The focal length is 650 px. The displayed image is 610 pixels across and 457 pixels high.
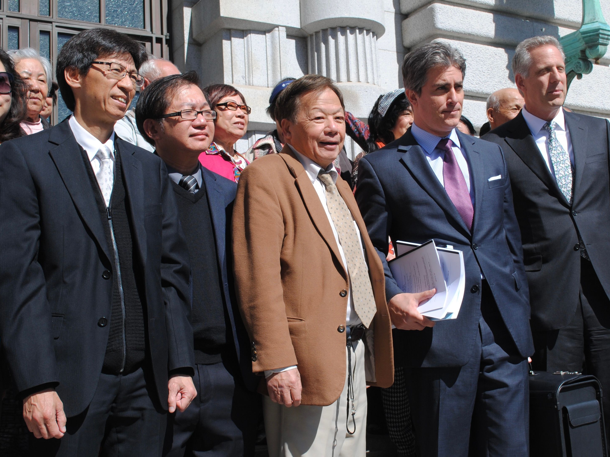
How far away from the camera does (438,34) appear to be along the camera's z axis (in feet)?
18.9

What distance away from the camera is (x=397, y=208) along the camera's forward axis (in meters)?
2.98

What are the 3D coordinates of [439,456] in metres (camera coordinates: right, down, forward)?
(0.57, 0.98, 2.73)

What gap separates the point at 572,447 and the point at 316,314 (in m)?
1.33

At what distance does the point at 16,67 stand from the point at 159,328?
2406 millimetres

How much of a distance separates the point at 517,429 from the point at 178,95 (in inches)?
83.5

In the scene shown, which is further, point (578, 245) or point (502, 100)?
point (502, 100)

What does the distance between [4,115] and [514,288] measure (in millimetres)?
2457

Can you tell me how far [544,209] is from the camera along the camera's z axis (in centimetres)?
317

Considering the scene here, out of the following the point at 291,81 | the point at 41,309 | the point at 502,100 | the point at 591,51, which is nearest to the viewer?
the point at 41,309

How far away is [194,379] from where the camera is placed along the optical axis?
2.54 metres

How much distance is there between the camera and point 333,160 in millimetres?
2862

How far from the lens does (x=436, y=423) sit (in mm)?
2754

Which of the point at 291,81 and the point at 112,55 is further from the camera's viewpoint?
the point at 291,81

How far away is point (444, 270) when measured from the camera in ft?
8.68

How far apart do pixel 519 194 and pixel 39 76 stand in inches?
114

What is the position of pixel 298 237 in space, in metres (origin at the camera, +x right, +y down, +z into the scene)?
(-0.03, 0.03, 2.61)

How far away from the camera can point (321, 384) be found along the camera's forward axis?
97.0 inches

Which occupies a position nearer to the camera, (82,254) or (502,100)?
(82,254)

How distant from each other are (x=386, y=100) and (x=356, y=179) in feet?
2.15

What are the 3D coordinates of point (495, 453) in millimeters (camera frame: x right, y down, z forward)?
(826, 978, 2772)

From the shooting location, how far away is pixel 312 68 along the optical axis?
567cm

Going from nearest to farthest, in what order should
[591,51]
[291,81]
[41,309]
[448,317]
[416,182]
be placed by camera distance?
[41,309], [448,317], [416,182], [291,81], [591,51]
